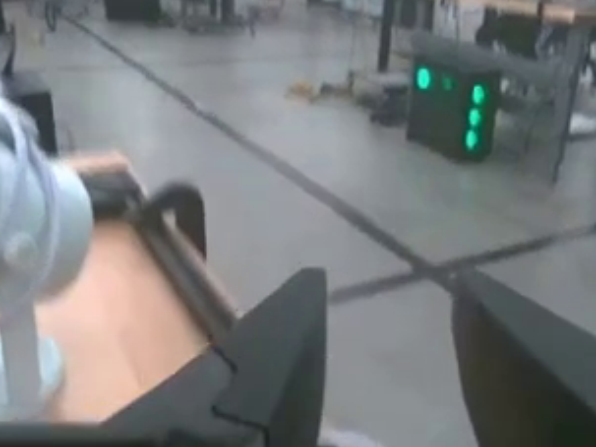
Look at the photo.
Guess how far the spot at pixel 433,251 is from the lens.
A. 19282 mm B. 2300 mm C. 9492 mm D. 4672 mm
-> B.
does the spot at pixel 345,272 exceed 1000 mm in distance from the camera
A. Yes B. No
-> A.
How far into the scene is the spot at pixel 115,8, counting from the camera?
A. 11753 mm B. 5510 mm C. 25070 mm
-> B.
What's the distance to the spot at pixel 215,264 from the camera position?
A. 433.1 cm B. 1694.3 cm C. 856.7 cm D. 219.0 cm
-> D.
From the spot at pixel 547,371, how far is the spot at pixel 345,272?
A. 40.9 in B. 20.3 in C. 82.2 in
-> C.
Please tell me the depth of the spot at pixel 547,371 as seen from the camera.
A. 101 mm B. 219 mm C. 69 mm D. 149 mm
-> C.
